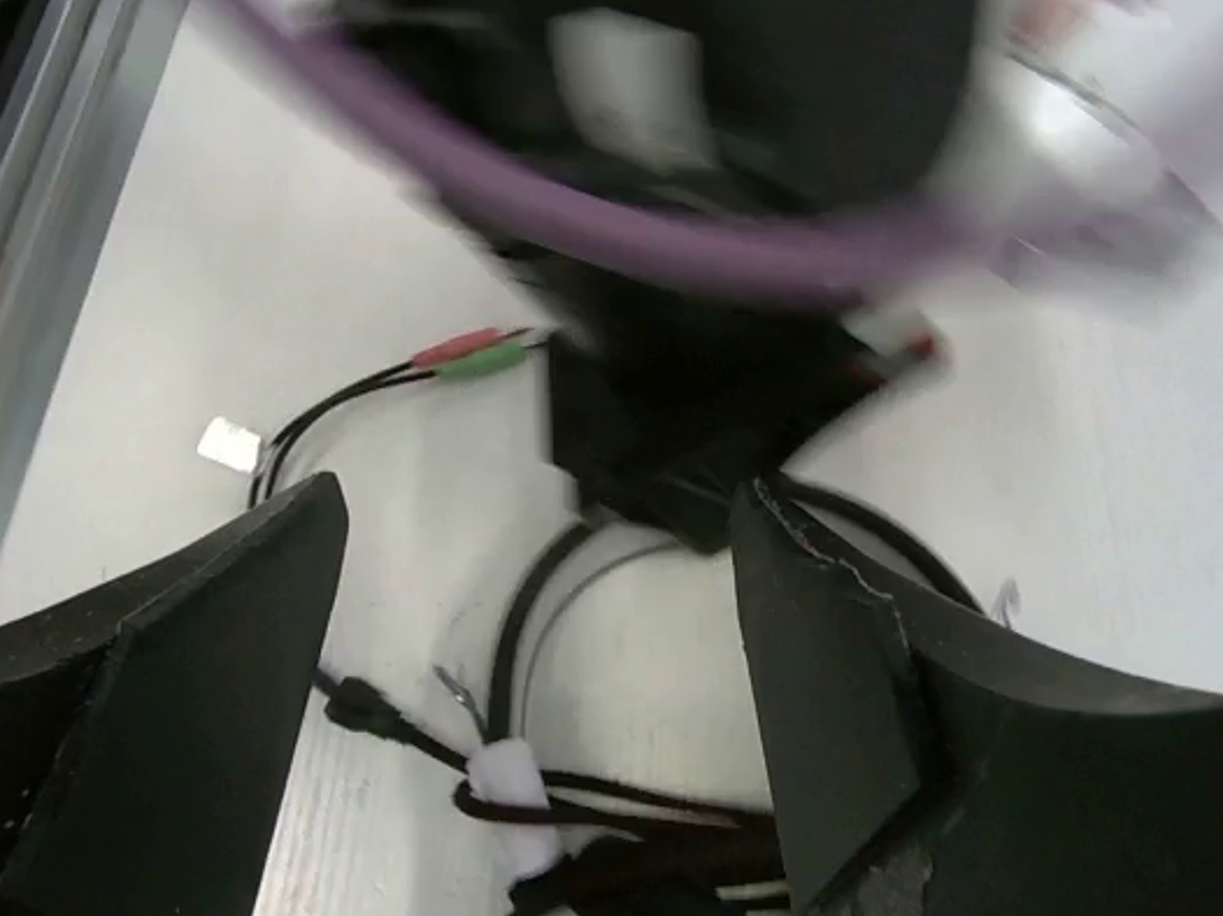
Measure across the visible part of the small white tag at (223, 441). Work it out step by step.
Physical size ≈ 2.1 cm
Endpoints: (203, 432), (256, 457)
Size in the image = √((256 - 203)² + (457 - 432)²) = 59 px
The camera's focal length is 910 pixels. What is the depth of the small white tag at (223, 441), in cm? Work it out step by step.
Distance from the camera = focal length × physical size / size in the image = 910 × 2.1 / 59 = 32.4 cm
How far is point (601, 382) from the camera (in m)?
0.24
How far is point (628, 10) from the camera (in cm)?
12.9
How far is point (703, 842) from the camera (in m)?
0.28
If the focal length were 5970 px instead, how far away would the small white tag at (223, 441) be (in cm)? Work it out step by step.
Distance from the camera = focal length × physical size / size in the image = 5970 × 2.1 / 59 = 212.5 cm
